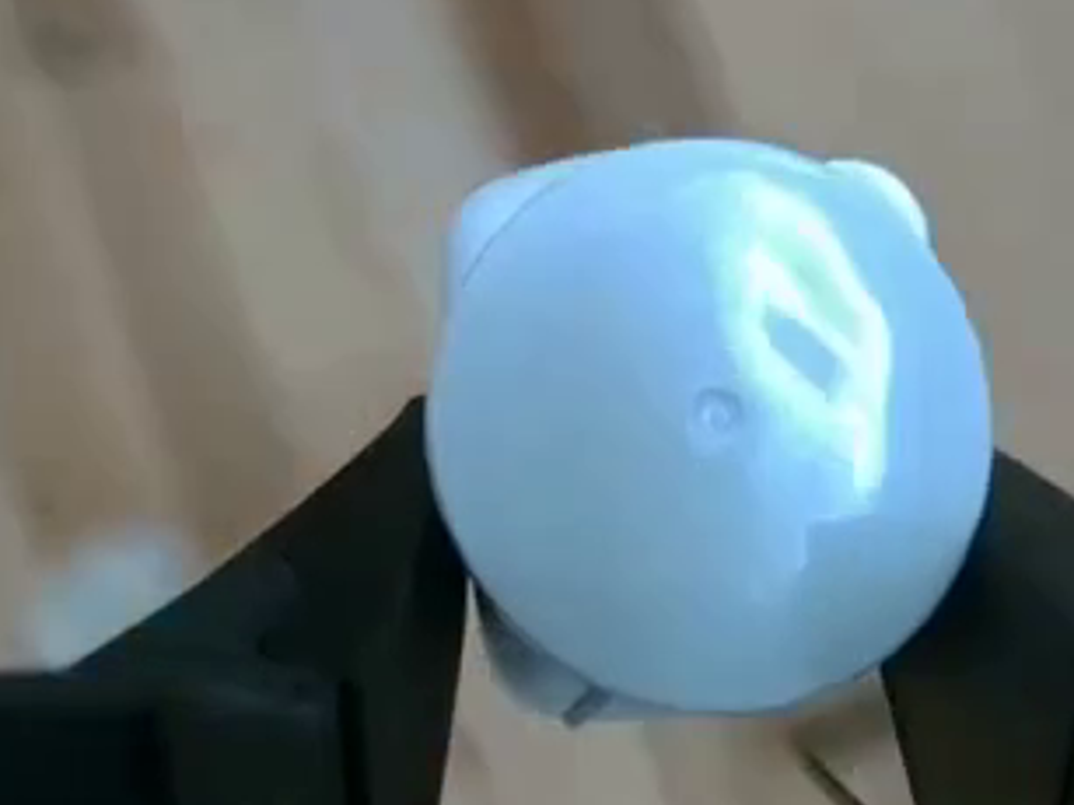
The white cap seen at column 708, row 411 — how wide is it in reality?
(A) 0.04 metres
(B) 0.02 metres
(C) 0.08 metres
A
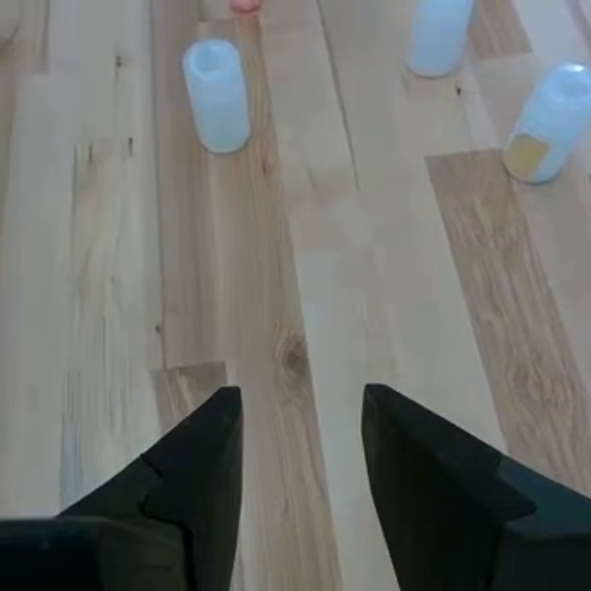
The small white bottle seen at column 567, row 100 — how wide is it in reality?
(A) 0.07 metres
(B) 0.05 metres
(C) 0.11 metres
(D) 0.03 metres
D
